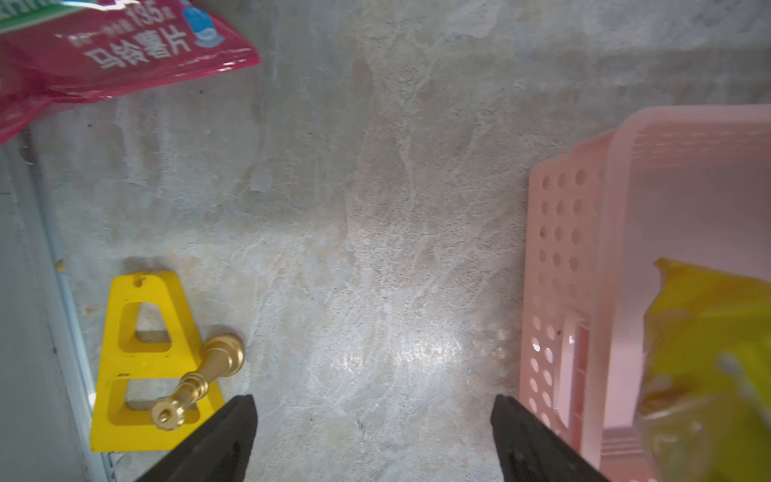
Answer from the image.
Q: To remove the part of the pink basket seen at (662, 188) from the shot by discarding one half, right or left, which half goes?
A: right
Q: After a horizontal flip of this frame, like a selfie preview, where would the brass knob appear: left or right?
A: right
